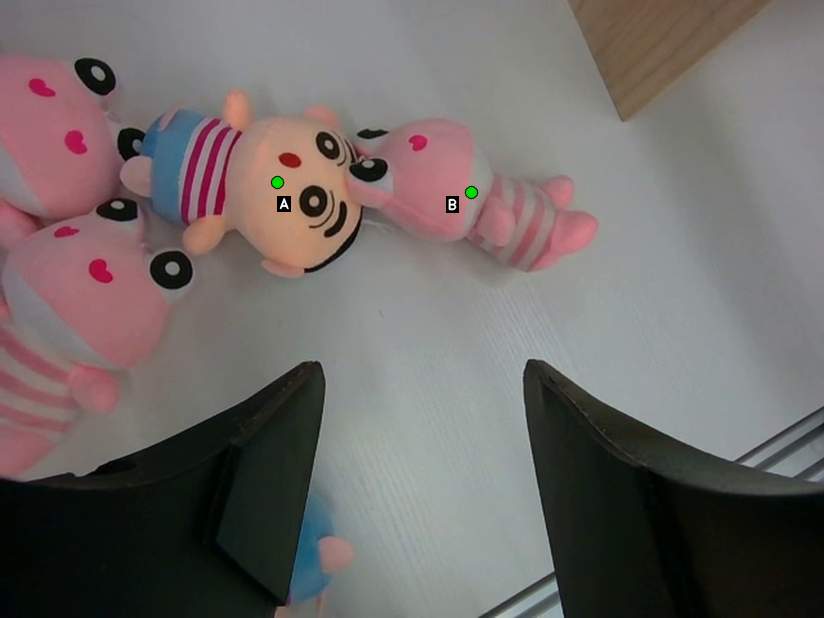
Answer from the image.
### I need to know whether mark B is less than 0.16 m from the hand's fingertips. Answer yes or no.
No

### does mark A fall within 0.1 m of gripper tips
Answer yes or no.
No

